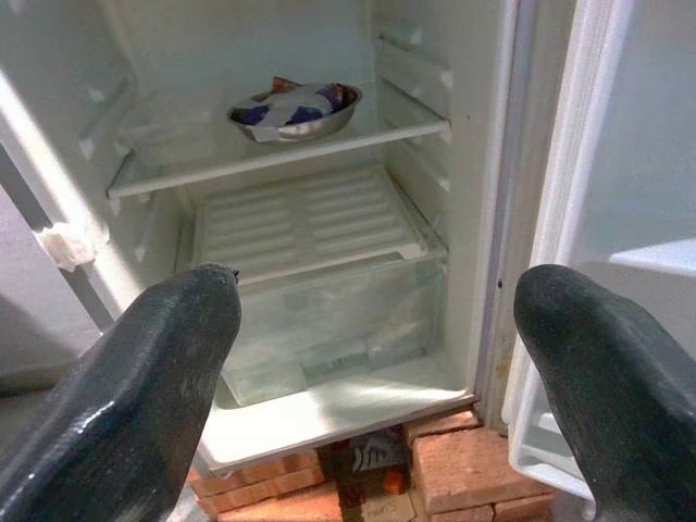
Say which is nearer to the lens: pixel (471, 117) or pixel (448, 450). pixel (471, 117)
Tell me if pixel (468, 451) is farther away than pixel (145, 24). yes
Find the distance between the bowl and the camera. [centimeters] Number only. 52
